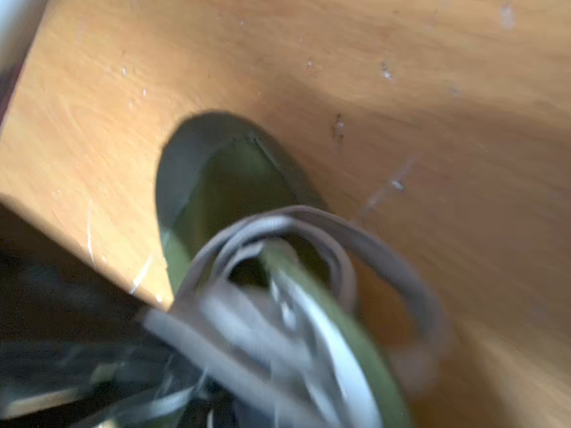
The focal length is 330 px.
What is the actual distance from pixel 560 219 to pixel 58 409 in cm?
18.1

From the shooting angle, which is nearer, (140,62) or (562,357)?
(562,357)

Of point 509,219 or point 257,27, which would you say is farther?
point 257,27

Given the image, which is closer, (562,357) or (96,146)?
(562,357)

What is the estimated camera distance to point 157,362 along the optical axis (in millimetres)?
86

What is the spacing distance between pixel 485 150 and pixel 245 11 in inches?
6.44

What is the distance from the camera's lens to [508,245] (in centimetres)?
14.7

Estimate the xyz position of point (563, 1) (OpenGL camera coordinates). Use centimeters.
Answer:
(10.9, 7.9, -15.2)

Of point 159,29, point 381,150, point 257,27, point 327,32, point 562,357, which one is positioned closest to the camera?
point 562,357

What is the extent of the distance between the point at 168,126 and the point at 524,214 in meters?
0.211

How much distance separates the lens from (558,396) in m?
0.134

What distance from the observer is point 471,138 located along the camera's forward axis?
0.158 m

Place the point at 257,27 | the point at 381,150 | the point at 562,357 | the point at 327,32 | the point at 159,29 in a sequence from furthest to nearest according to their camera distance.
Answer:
1. the point at 159,29
2. the point at 257,27
3. the point at 327,32
4. the point at 381,150
5. the point at 562,357

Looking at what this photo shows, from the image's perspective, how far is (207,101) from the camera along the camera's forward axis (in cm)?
22.5

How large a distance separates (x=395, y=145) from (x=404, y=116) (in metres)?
0.014

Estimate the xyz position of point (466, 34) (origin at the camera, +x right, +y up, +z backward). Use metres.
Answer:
(0.079, 0.075, -0.165)

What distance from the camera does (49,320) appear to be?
0.068 meters

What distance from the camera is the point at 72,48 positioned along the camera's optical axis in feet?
1.029

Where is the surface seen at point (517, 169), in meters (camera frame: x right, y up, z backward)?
(0.092, 0.016, -0.149)

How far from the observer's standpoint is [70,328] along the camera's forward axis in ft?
0.230

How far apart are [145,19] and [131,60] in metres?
0.034

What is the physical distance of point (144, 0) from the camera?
27.1 centimetres

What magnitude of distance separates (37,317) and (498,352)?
16.2cm
